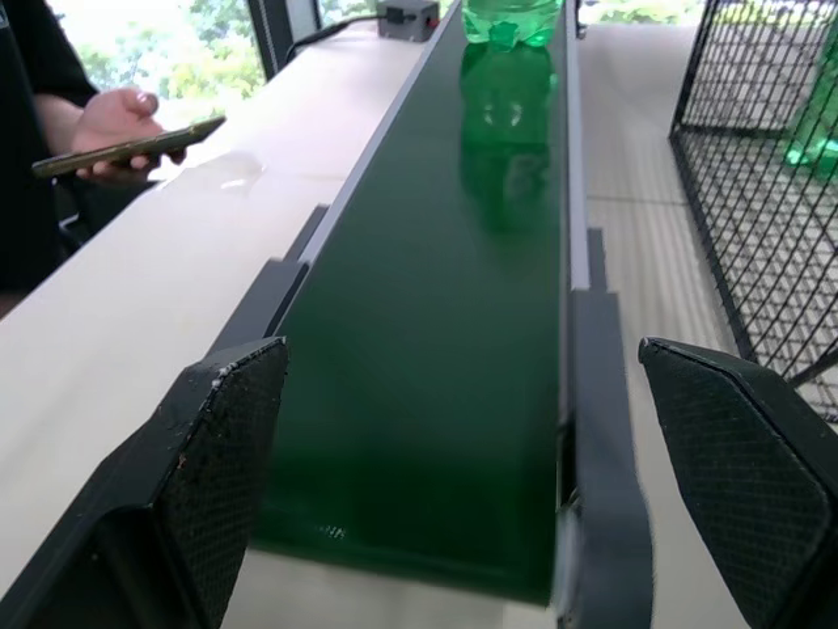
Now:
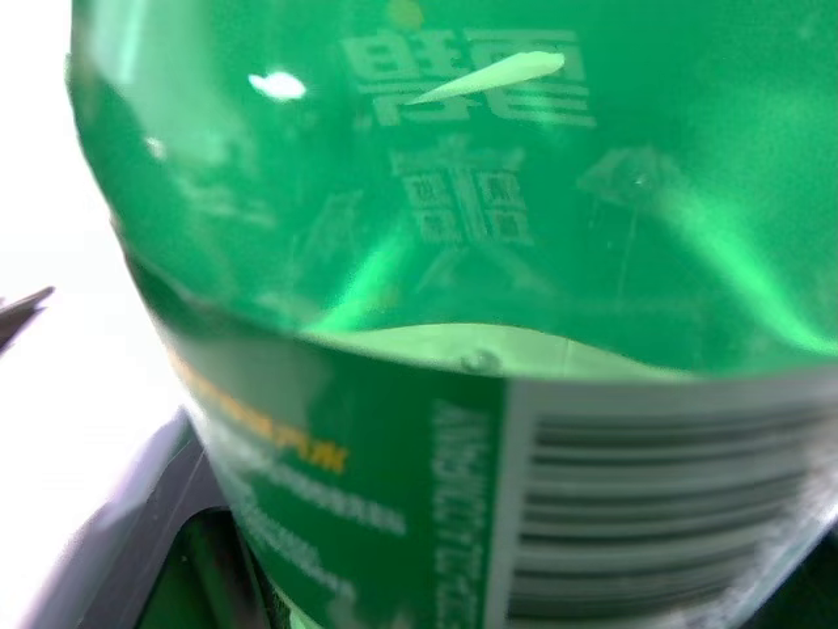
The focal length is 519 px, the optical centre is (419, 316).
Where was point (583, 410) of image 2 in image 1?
moved
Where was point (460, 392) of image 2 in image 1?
on the gripper
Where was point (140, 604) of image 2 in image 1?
on the gripper
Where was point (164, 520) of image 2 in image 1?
on the gripper
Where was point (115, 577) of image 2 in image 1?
on the gripper
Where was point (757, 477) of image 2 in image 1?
out of view
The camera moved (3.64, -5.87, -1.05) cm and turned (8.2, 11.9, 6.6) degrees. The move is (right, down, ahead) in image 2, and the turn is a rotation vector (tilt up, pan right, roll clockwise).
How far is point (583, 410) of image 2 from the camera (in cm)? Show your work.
Match in image 1: it moved, so can't triangulate
Depth: about 4.3 cm
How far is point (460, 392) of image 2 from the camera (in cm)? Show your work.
Match in image 1: it moves with the camera, so can't triangulate
Depth: about 4.5 cm
